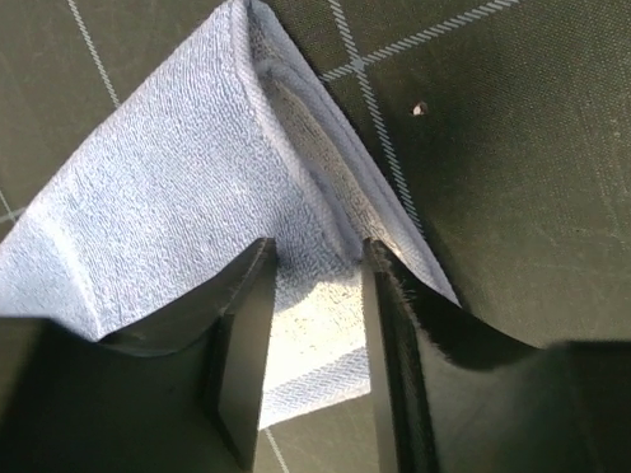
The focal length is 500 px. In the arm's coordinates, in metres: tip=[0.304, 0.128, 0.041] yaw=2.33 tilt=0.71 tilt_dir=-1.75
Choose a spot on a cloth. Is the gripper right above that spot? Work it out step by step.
Cloth: pixel (232, 150)
Where the gripper would land: (327, 246)
Offset right in the picture: about -0.033 m
Offset up in the picture: about 0.027 m
Picture right, in the arm's axes = (cos(yaw), sin(yaw)) = (cos(2.33), sin(2.33)) = (-0.688, 0.725)
Picture up, in the arm's axes = (-sin(yaw), cos(yaw)) = (-0.725, -0.688)
Move = offset right * picture right + offset up * picture up = -0.033 * (-0.688, 0.725) + 0.027 * (-0.725, -0.688) = (0.003, -0.043) m
Goal = tip + move = (0.304, 0.128) + (0.003, -0.043) = (0.307, 0.085) m
Length of the move = sqrt(0.003^2 + (-0.043)^2) = 0.043 m
Lined up (within 0.02 m)? 0.043 >= 0.02, so no
